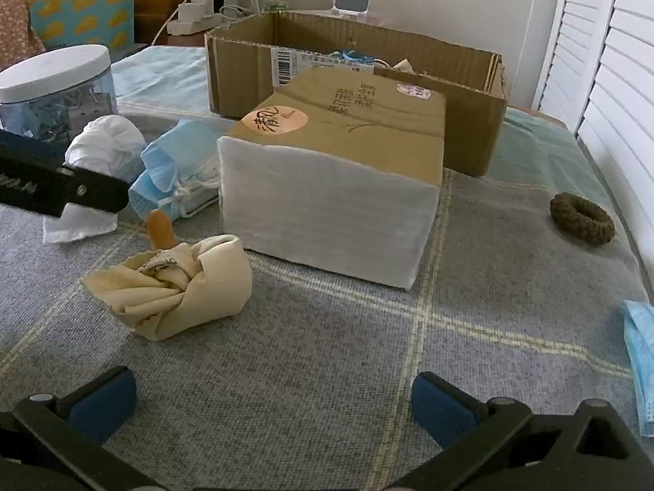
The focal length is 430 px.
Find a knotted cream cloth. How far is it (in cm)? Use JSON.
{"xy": [167, 292], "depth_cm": 15.4}
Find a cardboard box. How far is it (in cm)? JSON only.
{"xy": [333, 172], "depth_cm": 16.5}
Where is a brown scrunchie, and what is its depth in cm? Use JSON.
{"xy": [575, 214], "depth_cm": 20.5}
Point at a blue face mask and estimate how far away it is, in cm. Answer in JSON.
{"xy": [179, 182], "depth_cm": 20.9}
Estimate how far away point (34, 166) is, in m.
0.15
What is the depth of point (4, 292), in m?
0.18
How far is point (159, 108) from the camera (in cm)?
35.0
